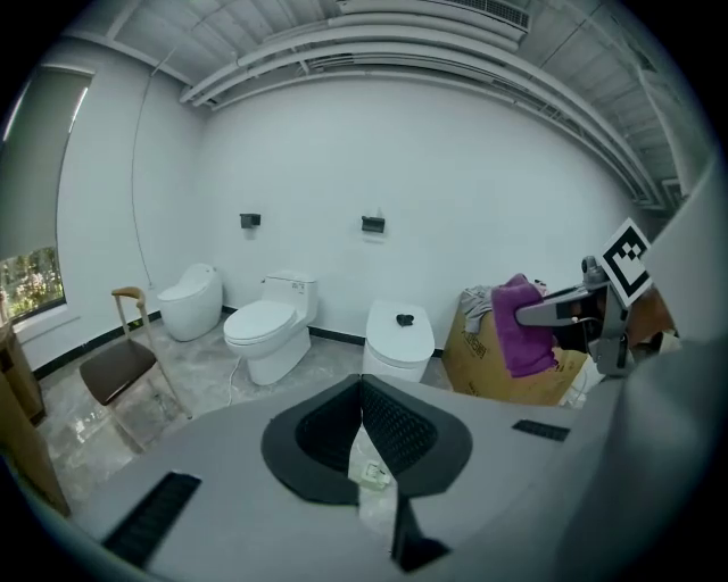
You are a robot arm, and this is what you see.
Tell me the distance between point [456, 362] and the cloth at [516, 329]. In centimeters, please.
120.8 cm
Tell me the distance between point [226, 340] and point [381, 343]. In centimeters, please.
78.0 cm
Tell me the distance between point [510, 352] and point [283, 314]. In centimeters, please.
105.5 cm
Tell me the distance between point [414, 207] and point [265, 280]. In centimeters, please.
126.6 cm
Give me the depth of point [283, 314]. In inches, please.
39.2 in
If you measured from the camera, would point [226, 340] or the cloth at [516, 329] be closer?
the cloth at [516, 329]
